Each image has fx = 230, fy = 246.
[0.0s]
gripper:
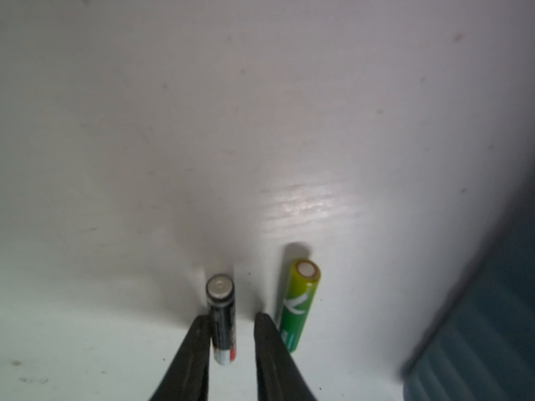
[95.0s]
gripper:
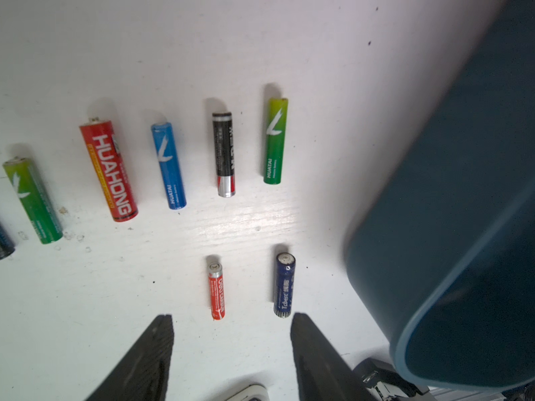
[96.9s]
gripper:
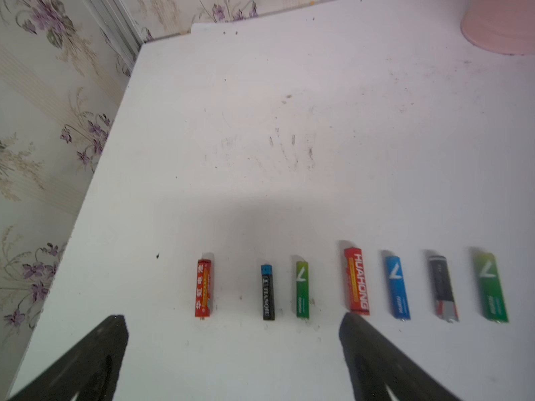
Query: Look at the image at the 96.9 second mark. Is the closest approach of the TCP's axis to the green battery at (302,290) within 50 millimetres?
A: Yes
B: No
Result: B
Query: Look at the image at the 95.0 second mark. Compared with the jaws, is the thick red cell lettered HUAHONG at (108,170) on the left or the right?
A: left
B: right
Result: A
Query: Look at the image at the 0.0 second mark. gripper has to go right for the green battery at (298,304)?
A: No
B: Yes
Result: B
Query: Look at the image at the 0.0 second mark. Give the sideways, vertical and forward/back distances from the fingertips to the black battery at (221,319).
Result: 5 millimetres left, then 16 millimetres up, then 10 millimetres back
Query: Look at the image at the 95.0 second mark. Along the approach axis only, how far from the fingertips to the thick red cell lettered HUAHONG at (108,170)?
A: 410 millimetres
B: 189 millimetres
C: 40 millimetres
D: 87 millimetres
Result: C
